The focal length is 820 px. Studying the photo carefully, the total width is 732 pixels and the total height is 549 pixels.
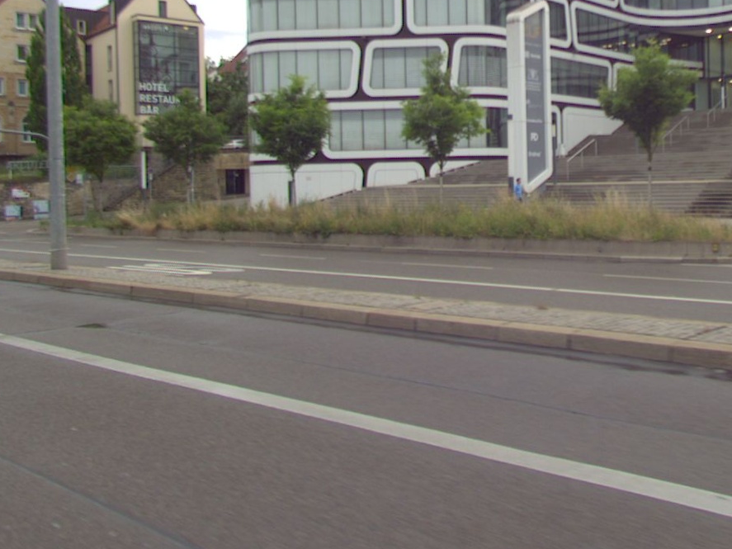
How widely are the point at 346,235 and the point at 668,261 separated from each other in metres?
12.4

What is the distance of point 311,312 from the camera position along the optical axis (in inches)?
429

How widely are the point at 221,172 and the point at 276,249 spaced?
4584cm

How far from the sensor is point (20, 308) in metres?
13.7

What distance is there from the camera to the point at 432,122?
1060 inches

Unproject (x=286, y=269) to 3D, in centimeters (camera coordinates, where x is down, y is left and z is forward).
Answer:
(-14, 191, 2094)

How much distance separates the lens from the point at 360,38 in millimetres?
47928

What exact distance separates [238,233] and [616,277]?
19409 millimetres

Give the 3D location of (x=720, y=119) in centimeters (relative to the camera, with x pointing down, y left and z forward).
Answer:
(-1006, -2385, 5223)

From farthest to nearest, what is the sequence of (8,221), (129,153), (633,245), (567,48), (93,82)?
1. (93,82)
2. (8,221)
3. (567,48)
4. (129,153)
5. (633,245)

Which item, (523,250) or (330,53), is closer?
(523,250)

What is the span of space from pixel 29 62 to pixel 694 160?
5532 cm

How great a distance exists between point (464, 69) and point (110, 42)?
4128 centimetres

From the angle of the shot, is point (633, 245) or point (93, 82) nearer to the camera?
point (633, 245)

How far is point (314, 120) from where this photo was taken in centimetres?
3296

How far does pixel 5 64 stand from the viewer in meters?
75.9

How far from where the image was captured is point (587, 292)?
13.8 metres

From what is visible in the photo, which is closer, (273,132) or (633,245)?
(633,245)

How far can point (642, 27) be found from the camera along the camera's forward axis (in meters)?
58.2

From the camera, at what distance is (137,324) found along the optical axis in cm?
1130

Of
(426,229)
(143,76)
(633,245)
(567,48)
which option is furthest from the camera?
(143,76)

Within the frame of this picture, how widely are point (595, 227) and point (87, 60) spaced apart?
70204 mm

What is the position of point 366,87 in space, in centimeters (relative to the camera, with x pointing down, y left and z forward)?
(-1070, -3, 4814)
